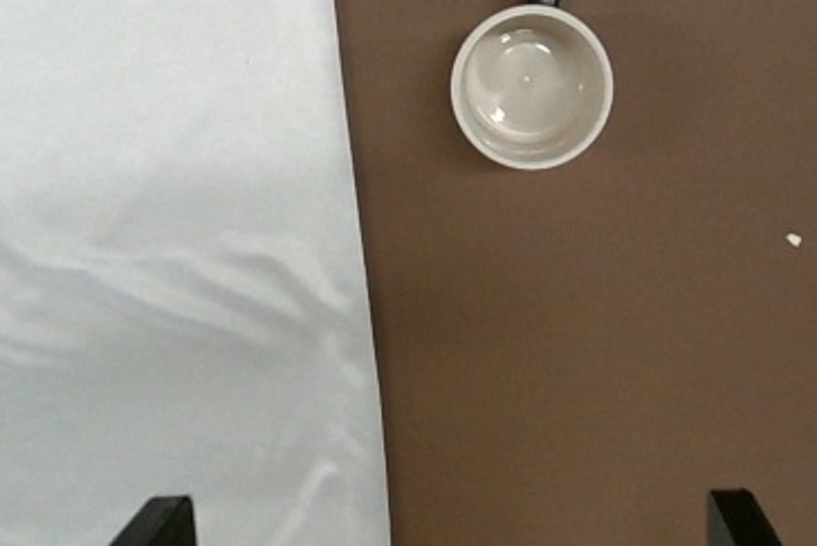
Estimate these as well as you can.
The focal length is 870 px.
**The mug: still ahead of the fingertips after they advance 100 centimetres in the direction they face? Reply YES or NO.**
NO

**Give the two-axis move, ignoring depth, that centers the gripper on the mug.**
right 2.7 centimetres and up 8.9 centimetres

